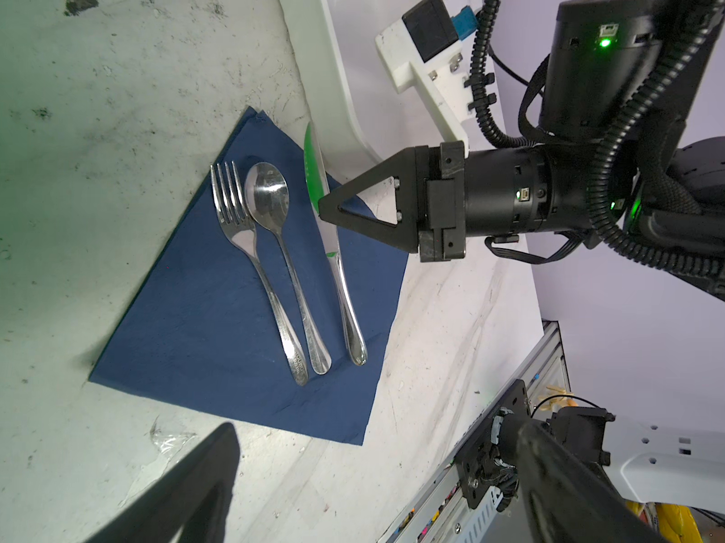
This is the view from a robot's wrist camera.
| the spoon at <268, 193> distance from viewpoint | 24.1 cm |
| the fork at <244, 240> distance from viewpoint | 23.4 cm |
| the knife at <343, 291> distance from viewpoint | 28.3 cm |
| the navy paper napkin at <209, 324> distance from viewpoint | 21.5 cm |
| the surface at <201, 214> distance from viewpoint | 21.8 cm |
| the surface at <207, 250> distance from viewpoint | 21.8 cm |
